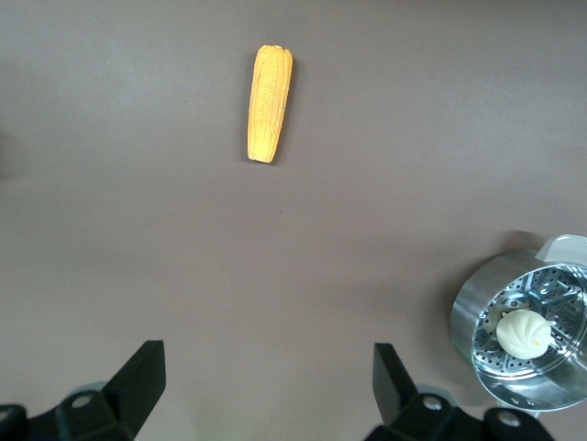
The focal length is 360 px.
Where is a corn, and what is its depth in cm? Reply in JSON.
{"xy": [271, 73], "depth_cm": 46.7}
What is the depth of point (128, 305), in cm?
58.3
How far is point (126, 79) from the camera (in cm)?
50.9
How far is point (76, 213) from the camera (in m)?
0.550
